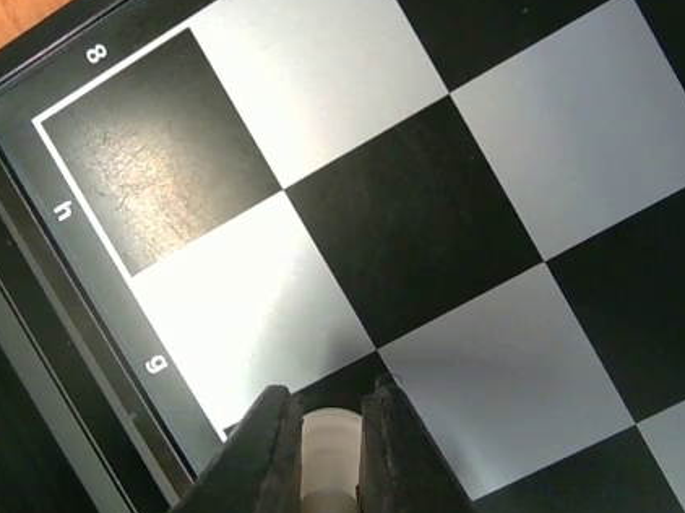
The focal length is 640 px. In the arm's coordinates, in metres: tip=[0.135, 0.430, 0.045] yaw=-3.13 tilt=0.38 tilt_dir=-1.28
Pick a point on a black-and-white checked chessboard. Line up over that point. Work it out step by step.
Black-and-white checked chessboard: at (504, 145)
Spot straight below the gripper: (346, 386)
Offset right in the image ≈ 0.025 m
Offset up in the image ≈ 0.041 m
Image right, in the arm's axes = (cos(yaw), sin(yaw)) = (cos(-3.13), sin(-3.13)) = (-1.000, -0.012)
Image up, in the arm's axes = (-sin(yaw), cos(yaw)) = (0.012, -1.000)
Move = offset right × image right + offset up × image up = 0.025 × (-1.000, -0.012) + 0.041 × (0.012, -1.000) = (-0.025, -0.041) m
Goal = tip + move = (0.135, 0.430) + (-0.025, -0.041) = (0.110, 0.389) m
Length of the move = √((-0.025)² + (-0.041)²) = 0.048 m
Lined up already (within 0.02 m)? 0.048 ≥ 0.02, so no
